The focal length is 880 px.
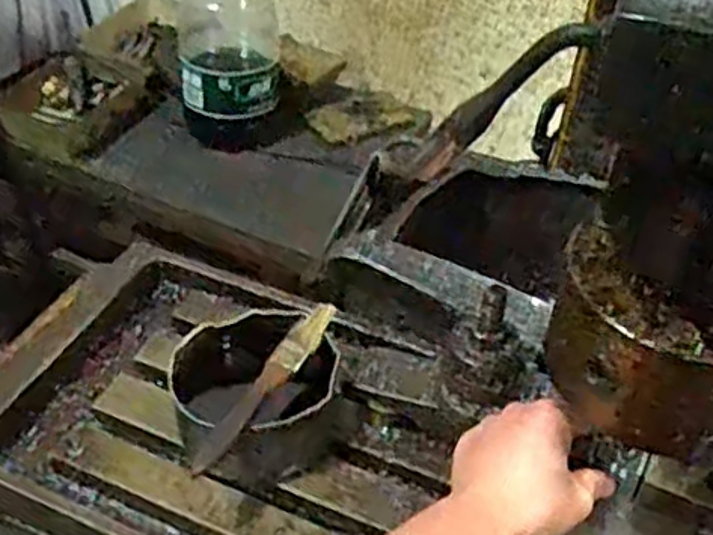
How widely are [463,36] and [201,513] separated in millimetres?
1374

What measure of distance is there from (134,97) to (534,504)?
1.375 m

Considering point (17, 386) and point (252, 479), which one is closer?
point (252, 479)

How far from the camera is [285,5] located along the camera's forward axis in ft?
6.169

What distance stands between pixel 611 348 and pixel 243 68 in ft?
4.042

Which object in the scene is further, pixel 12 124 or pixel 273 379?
pixel 12 124

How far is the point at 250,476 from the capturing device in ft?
1.859

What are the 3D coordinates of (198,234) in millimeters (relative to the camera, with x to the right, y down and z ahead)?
(-286, -60, 1576)

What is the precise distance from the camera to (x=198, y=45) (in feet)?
5.087

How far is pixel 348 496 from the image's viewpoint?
57.7 cm

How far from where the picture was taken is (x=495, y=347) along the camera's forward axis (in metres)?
0.535

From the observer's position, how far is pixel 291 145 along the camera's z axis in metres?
1.626

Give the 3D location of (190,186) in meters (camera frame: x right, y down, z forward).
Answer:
(-0.308, -0.151, 1.620)

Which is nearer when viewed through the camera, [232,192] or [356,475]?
[356,475]

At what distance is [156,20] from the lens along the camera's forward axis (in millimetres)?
1900

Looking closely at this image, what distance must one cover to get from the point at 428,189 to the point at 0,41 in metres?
1.653

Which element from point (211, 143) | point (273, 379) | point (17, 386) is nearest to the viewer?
point (273, 379)

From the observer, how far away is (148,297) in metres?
0.708

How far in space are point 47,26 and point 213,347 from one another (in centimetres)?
175.4

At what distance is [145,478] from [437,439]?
0.640 feet

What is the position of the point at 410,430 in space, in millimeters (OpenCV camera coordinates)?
(37, 111, 596)

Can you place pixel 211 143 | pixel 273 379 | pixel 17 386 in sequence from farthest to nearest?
1. pixel 211 143
2. pixel 17 386
3. pixel 273 379

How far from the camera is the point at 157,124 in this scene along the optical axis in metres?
1.660
